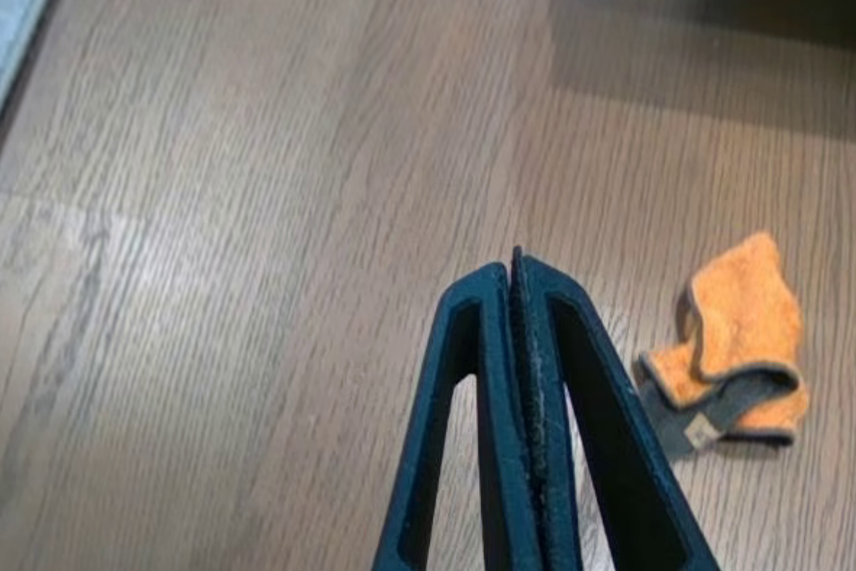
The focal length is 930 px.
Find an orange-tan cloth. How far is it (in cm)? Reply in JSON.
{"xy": [739, 315], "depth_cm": 68.3}
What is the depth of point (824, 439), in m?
0.68
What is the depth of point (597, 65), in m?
0.80
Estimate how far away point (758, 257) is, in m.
0.71
